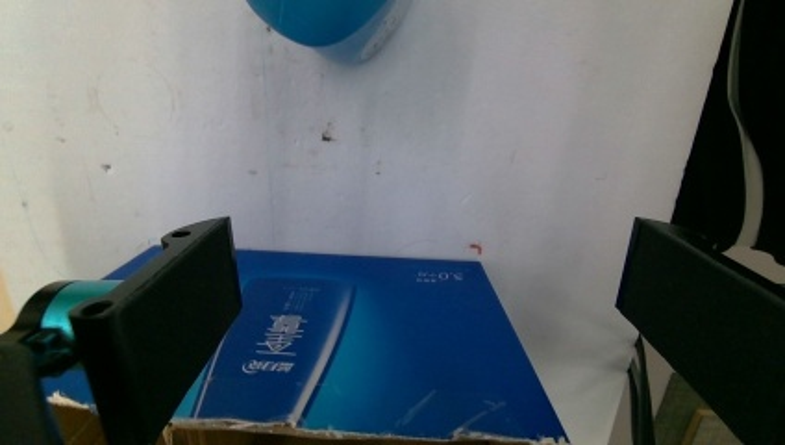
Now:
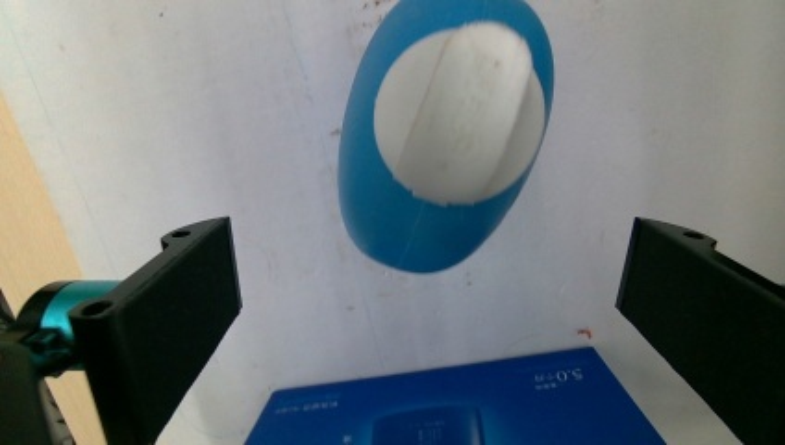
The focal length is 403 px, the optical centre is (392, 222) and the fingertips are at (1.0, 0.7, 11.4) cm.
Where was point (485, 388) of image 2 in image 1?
[369, 274]
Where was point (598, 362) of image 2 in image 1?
[481, 274]
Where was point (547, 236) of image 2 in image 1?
[463, 142]
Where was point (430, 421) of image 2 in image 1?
[306, 287]
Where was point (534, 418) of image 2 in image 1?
[406, 299]
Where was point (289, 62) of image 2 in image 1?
out of view
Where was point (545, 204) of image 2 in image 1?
[467, 109]
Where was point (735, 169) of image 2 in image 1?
[644, 120]
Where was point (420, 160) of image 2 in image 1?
out of view
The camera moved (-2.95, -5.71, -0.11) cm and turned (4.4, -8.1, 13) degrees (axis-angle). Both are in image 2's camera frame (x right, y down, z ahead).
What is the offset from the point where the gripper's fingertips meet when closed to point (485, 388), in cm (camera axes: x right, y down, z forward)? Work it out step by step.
Same point in image 1: (369, 274)
Lens distortion: small
With the camera's turn undone = (369, 274) rotated by (-4.4, 8.1, -13) degrees = (442, 303)
Shift in y = 303 - 388 = -85 px
Pixels from centre = 303 - 222 = 81 px
Depth = (focal length × move down - pixels from centre × move ahead) / shift = (403 × (-5.71) - 81 × (-0.11)) / (-85) = (-2301.13 - (-8.91)) / (-85) = -2292.22 / (-85) = 27.0 cm
Right of the camera = (x - centre x) × depth / focal length = (485 - 392) × 27.0 / 403 = 6.2 cm
Down from the camera = (y - centre y) × depth / focal length = (388 - 222) × 27.0 / 403 = 11.1 cm
From the fingertips = (right, down, depth) - fingertips = (6.2, 11.1, 27.0) - (1.0, 0.7, 11.4) = (5.2, 10.4, 15.6) cm
Would closing now pinch that exact spot? no
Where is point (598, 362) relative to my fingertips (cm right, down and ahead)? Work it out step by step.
Same point in image 1: (481, 274)
Lens distortion: small
With the camera's turn undone = (481, 274) rotated by (-4.4, 8.1, -13) degrees = (558, 279)
Shift in y = 279 - 362 = -83 px
Pixels from centre = 279 - 222 = 57 px
Depth = (focal length × move down - pixels from centre × move ahead) / shift = (403 × (-5.71) - 57 × (-0.11)) / (-83) = (-2301.13 - (-6.27)) / (-83) = -2294.86 / (-83) = 27.6 cm
Right of the camera = (x - centre x) × depth / focal length = (598 - 392) × 27.6 / 403 = 14.1 cm
Down from the camera = (y - centre y) × depth / focal length = (362 - 222) × 27.6 / 403 = 9.6 cm
From the fingertips = (right, down, depth) - fingertips = (14.1, 9.6, 27.6) - (1.0, 0.7, 11.4) = (13.1, 8.9, 16.2) cm
Would closing now pinch that exact spot? no
